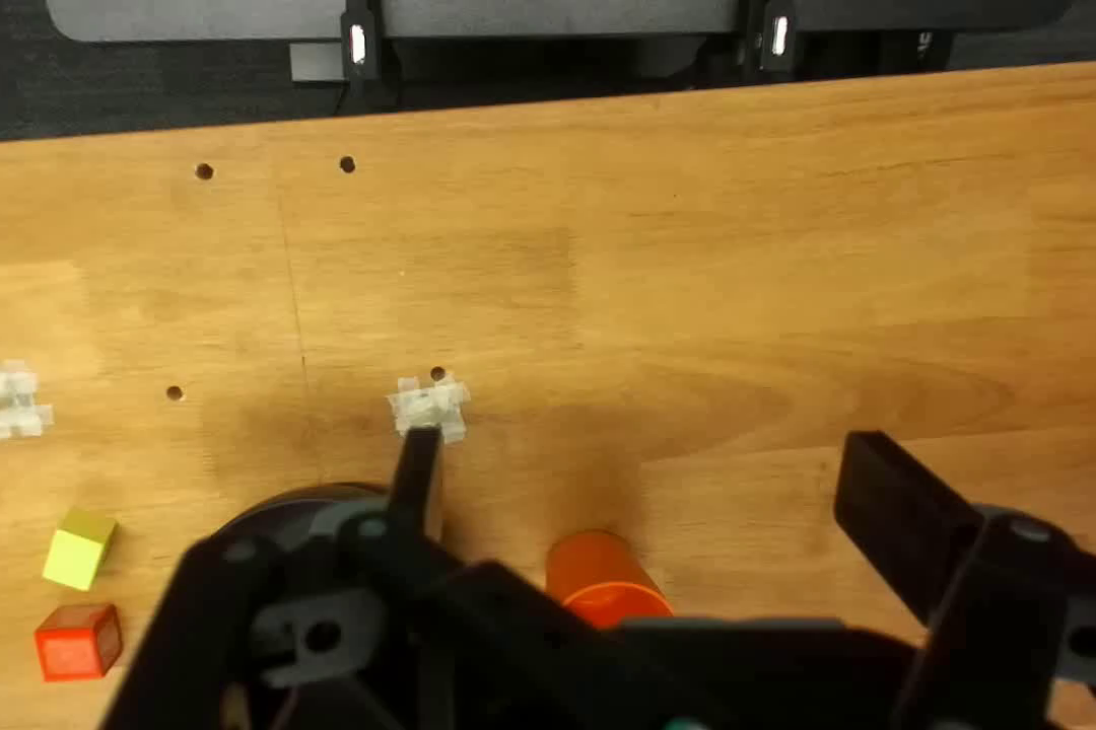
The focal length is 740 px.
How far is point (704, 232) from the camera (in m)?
0.43
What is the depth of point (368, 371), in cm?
44.9
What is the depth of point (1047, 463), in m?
0.48
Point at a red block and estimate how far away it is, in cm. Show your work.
Location: (77, 635)
Endpoints: (75, 605), (80, 678)
Apparent size = sqrt((80 - 75)**2 + (678 - 605)**2) = 73 px
Actual size ~ 4.4 cm
Distance from the camera = focal length * actual size / apparent size = 740 * 4.4 / 73 = 44.6 cm
